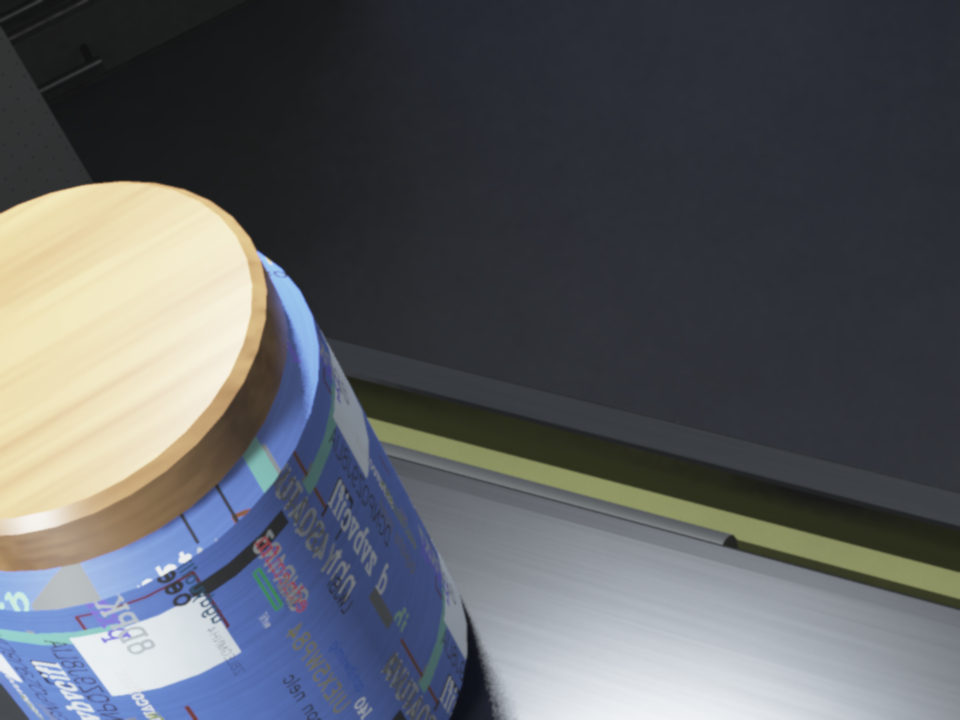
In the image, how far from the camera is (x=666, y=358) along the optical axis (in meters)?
2.124

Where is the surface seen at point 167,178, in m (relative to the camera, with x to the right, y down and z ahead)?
(-0.286, -0.166, 2.431)

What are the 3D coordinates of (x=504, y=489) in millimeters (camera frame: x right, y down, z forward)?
(5, 29, 595)

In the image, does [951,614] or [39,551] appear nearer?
[39,551]

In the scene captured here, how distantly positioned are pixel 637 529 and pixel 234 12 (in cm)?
202.7

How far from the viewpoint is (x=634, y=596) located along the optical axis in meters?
0.550

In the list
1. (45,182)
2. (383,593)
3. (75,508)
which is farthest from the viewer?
(45,182)

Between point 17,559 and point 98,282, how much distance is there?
5.5cm

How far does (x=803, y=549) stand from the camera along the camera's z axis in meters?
0.755

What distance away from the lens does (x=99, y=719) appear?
49.1cm

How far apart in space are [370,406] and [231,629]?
0.353 metres

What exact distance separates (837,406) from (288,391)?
1.602 metres

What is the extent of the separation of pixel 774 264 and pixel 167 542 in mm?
1722

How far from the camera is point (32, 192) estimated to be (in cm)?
131.2

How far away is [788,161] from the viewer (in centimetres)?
222.0

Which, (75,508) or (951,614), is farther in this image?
(951,614)

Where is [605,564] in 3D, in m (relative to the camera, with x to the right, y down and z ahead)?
(0.026, 0.043, 0.557)

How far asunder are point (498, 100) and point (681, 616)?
184.7cm

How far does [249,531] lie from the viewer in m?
0.465

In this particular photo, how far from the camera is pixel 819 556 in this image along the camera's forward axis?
752 millimetres

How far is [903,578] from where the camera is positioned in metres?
0.739

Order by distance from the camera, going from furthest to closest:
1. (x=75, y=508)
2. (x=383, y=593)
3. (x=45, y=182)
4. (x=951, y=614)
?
(x=45, y=182), (x=951, y=614), (x=383, y=593), (x=75, y=508)

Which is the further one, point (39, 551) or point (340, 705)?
point (340, 705)
